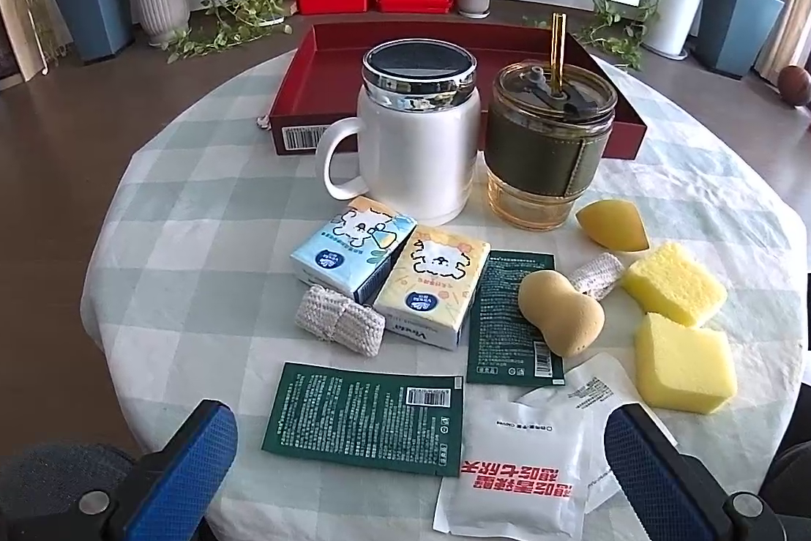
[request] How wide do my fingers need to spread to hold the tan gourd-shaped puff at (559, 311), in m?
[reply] About 0.03 meters.
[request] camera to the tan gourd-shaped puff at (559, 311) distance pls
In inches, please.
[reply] Close to 10 inches.
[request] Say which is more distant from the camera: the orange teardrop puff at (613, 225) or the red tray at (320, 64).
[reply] It would be the red tray.
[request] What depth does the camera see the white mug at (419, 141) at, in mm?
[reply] Approximately 276 millimeters.
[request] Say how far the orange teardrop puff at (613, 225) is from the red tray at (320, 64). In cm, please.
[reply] approx 40 centimeters
